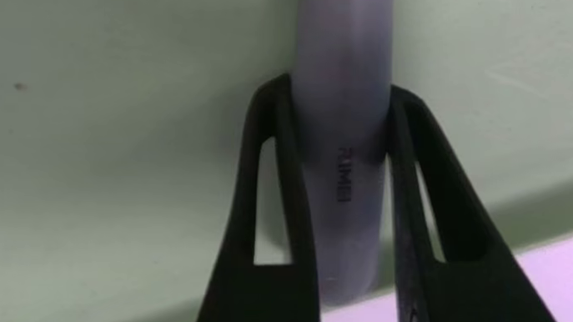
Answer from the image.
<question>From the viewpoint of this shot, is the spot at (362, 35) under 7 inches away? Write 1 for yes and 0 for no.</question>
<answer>1</answer>
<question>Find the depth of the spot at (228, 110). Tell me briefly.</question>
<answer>Close to 5.1 inches.</answer>
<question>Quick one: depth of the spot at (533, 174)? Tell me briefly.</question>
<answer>Its depth is about 5.5 inches.</answer>
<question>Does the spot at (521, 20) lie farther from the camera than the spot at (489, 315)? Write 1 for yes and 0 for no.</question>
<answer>1</answer>
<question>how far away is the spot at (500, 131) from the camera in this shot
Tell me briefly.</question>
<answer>The spot at (500, 131) sits about 5.2 inches away.</answer>
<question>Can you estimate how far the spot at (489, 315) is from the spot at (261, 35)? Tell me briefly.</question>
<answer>About 2.8 inches apart.</answer>
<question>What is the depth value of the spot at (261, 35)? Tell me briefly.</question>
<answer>The depth is 4.7 inches.</answer>
